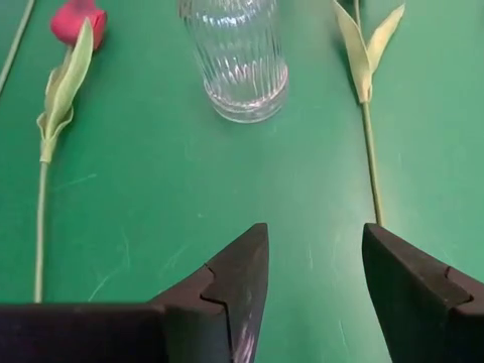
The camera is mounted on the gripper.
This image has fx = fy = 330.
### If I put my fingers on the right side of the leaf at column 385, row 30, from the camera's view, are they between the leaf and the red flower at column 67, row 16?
No.

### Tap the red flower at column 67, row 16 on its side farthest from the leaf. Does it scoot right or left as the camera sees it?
Right.

